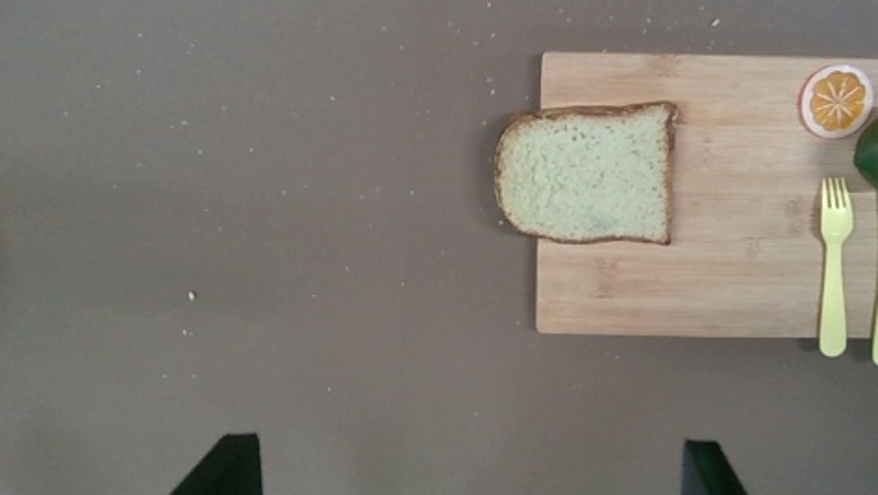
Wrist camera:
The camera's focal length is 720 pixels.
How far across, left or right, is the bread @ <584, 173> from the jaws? 6.1 centimeters right
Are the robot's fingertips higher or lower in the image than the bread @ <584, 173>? lower
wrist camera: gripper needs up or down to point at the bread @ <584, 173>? up
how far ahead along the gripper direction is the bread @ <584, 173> 40.8 centimeters
